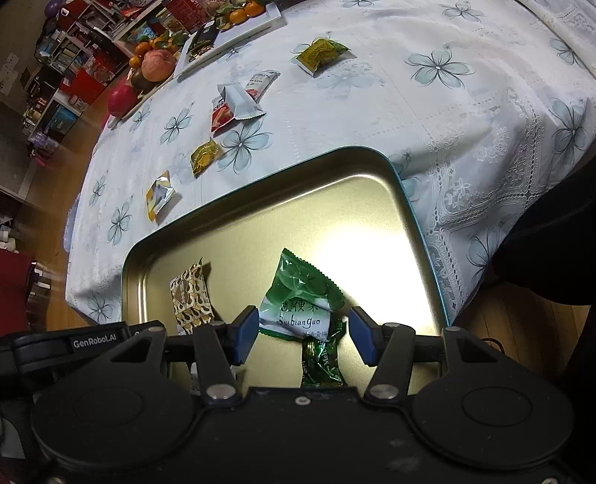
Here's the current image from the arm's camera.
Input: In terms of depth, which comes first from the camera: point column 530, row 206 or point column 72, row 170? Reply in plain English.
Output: That would be point column 530, row 206.
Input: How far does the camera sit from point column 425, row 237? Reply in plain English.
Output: Maybe 8.7 inches.
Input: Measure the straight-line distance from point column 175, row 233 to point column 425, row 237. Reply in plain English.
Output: Somewhere around 9.9 inches.
